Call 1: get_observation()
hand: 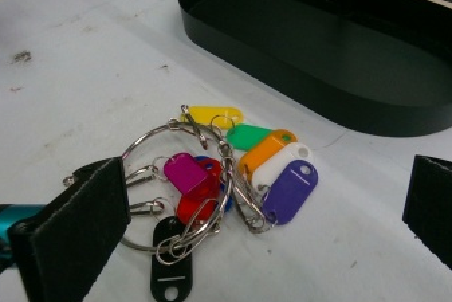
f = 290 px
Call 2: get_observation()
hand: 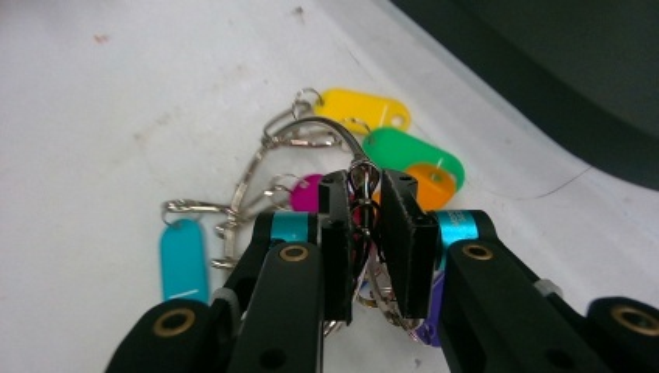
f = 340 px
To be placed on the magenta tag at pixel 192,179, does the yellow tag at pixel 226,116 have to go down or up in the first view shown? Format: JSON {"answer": "down"}
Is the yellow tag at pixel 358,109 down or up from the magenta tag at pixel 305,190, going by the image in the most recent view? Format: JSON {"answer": "up"}
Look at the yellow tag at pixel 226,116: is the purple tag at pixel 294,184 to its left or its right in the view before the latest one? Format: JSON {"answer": "right"}
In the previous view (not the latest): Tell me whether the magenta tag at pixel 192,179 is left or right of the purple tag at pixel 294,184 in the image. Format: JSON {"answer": "left"}
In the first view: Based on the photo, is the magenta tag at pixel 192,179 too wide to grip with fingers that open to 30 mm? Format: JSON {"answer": false}
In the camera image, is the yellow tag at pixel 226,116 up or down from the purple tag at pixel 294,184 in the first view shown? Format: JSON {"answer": "up"}
